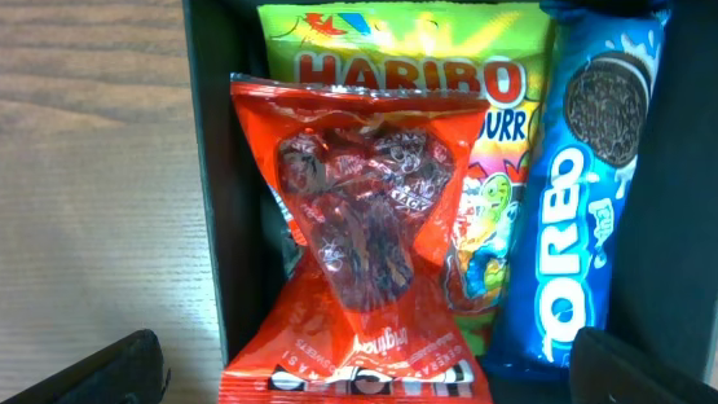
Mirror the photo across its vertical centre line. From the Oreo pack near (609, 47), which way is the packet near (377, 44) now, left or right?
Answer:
right
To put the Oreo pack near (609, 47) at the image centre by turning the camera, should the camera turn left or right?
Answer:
right
